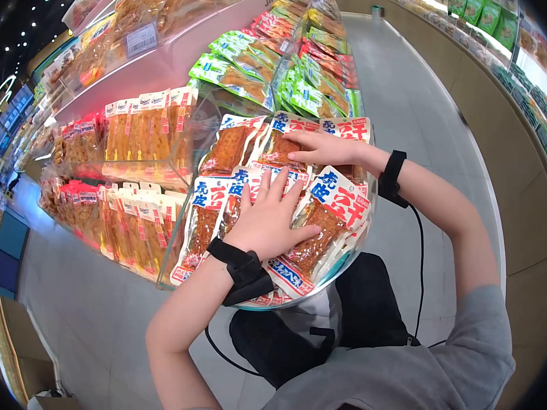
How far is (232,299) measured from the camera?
0.235 m

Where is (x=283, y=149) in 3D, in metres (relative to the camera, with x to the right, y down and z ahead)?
(0.018, -0.095, 0.350)

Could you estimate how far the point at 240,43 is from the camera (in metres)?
0.406

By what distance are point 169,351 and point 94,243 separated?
435mm

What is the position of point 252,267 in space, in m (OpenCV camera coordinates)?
(-0.022, 0.066, 0.215)

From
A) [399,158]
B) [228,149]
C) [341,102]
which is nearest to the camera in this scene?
[399,158]

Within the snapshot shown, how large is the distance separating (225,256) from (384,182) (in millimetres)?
233

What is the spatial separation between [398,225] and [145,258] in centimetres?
80.6

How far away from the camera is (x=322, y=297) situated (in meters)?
0.765

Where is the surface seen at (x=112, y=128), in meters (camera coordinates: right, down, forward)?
(-0.384, -0.181, 0.367)

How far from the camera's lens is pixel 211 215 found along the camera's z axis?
31.9cm

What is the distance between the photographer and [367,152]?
271mm

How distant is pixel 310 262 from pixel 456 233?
208 mm

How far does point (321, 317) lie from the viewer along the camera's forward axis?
0.721m

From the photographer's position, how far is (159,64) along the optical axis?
0.955 ft

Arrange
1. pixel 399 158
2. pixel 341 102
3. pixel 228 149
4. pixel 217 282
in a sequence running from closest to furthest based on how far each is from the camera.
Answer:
pixel 217 282 < pixel 399 158 < pixel 228 149 < pixel 341 102

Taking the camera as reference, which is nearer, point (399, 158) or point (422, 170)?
point (422, 170)

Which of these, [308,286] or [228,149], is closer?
[308,286]

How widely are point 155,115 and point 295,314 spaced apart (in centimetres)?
77.4

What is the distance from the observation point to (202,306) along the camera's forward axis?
0.206m

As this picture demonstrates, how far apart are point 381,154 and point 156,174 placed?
38.4 centimetres

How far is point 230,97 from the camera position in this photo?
410mm
